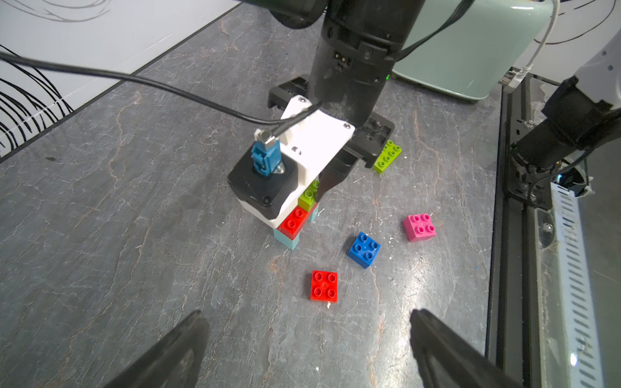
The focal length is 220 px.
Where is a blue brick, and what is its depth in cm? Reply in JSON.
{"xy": [365, 248], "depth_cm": 28.7}
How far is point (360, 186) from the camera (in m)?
0.356
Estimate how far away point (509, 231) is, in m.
0.335
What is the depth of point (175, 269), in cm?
27.5
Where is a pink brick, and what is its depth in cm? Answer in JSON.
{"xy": [419, 227], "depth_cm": 30.3}
